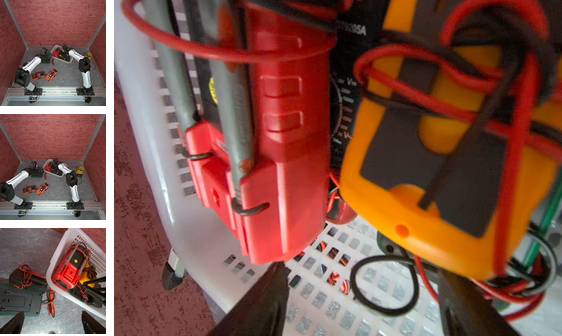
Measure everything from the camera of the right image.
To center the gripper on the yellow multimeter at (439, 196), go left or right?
right
